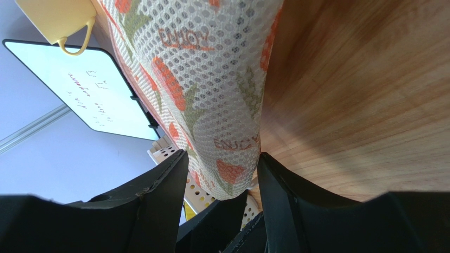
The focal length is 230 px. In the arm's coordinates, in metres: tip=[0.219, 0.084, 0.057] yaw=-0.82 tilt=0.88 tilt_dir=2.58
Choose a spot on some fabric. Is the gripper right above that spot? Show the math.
Fabric: at (192, 45)
Spot straight below the gripper: (221, 151)
Gap right in the picture: about -0.010 m
Gap up in the picture: about 0.085 m
Picture right, in the arm's axes = (cos(yaw), sin(yaw)) = (cos(-0.82), sin(-0.82)) = (0.682, -0.731)
Picture up, in the arm's axes = (-sin(yaw), cos(yaw)) = (0.731, 0.682)
Move = gap right * picture right + gap up * picture up = -0.010 * (0.682, -0.731) + 0.085 * (0.731, 0.682) = (0.055, 0.065) m
Target = tip + move = (0.219, 0.084) + (0.055, 0.065) = (0.274, 0.149) m
Length of the move = sqrt(0.055^2 + 0.065^2) = 0.085 m
Lined up (within 0.02 m)? 0.085 >= 0.02, so no
